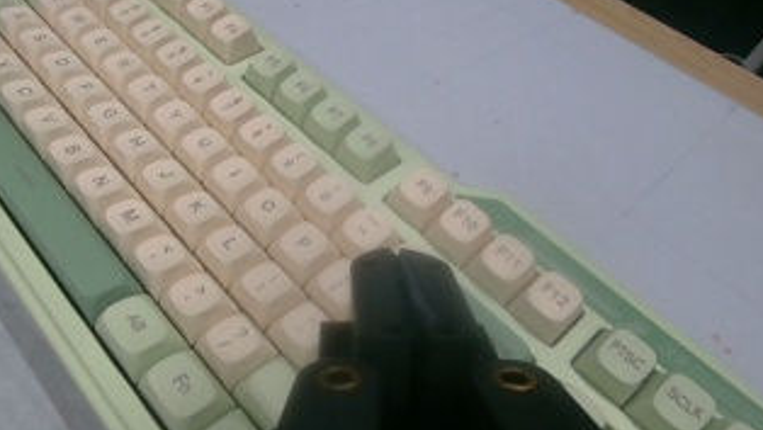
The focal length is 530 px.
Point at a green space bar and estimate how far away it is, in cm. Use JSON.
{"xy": [95, 280], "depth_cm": 15.6}
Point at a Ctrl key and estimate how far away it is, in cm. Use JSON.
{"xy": [671, 406], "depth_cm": 14.8}
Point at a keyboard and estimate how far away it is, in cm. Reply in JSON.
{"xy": [176, 178], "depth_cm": 18.1}
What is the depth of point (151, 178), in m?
0.179
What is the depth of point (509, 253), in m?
0.171
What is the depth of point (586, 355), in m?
0.160
